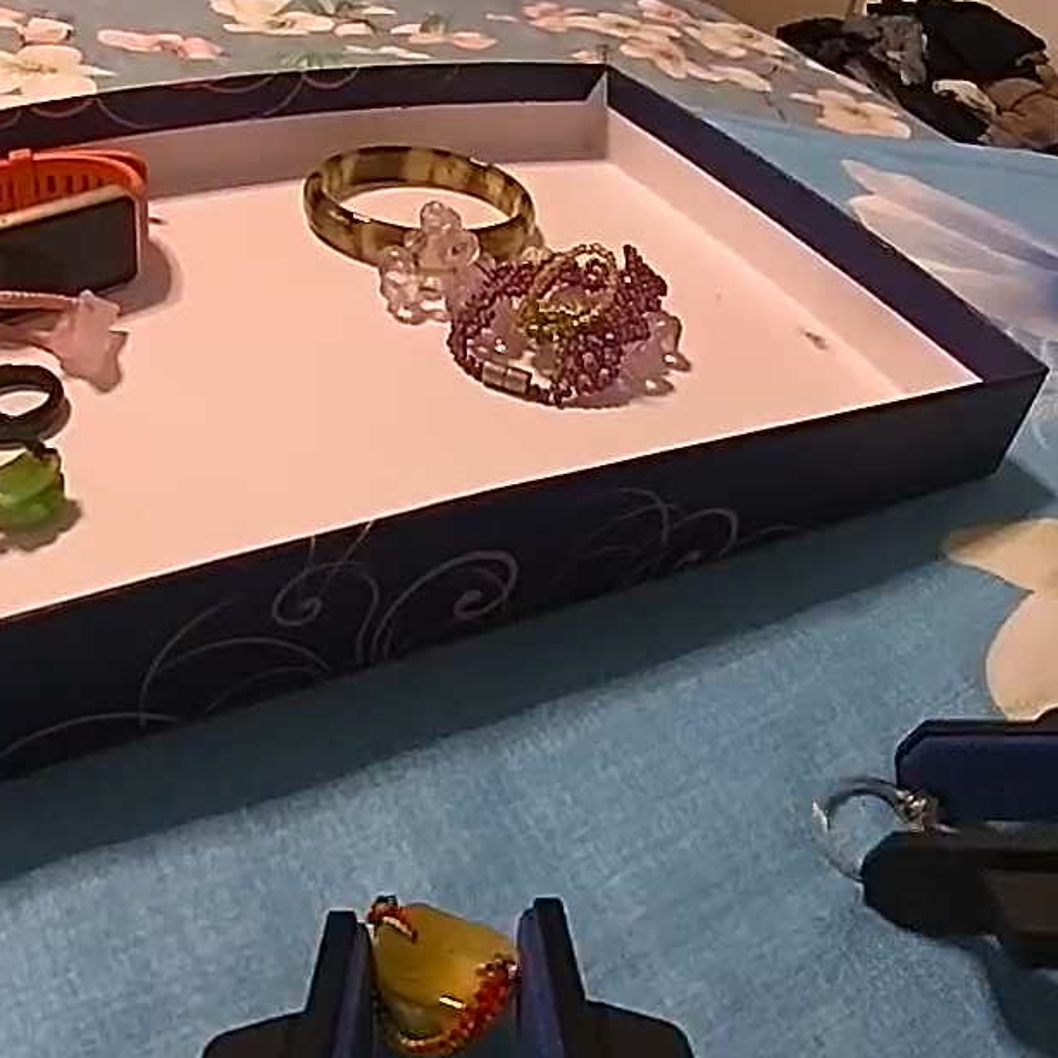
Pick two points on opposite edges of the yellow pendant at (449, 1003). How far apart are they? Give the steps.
True span ≈ 1.8 cm
Opposite edges: (439, 911), (455, 1055)
Span in pixels = sqrt((455 - 439)^2 + (1055 - 911)^2) = 145 px
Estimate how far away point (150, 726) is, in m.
0.150
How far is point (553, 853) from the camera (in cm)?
14.9
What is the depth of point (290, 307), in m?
0.233
